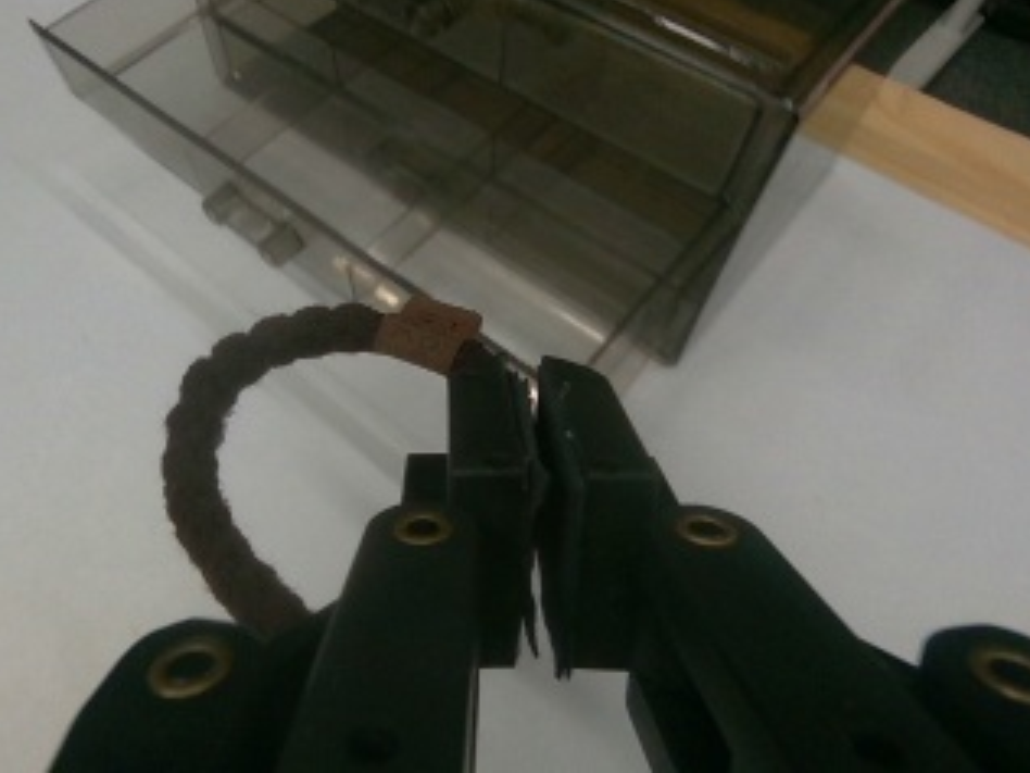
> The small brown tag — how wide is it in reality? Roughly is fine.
about 11 mm
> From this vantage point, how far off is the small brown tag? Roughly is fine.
about 99 mm
